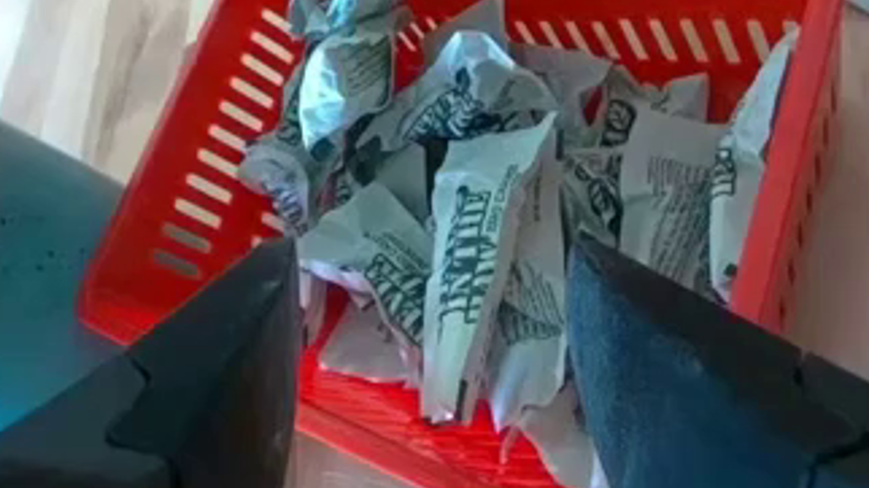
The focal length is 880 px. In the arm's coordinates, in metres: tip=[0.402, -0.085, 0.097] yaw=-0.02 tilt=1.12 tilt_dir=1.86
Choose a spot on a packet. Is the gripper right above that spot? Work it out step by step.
Packet: at (476, 195)
Where the gripper would land: (665, 475)
Offset right in the picture ≈ -0.013 m
Offset up in the picture ≈ 0.044 m
Picture right, in the arm's axes = (cos(yaw), sin(yaw)) = (cos(-0.02), sin(-0.02)) = (1.000, -0.020)
Picture up, in the arm's axes = (-sin(yaw), cos(yaw)) = (0.020, 1.000)
Move = offset right * picture right + offset up * picture up = -0.013 * (1.000, -0.020) + 0.044 * (0.020, 1.000) = (-0.012, 0.044) m
Goal = tip + move = (0.402, -0.085) + (-0.012, 0.044) = (0.390, -0.041) m
Distance to move = sqrt((-0.012)^2 + 0.044^2) = 0.046 m
Lined up (within 0.02 m)? 0.046 >= 0.02, so no
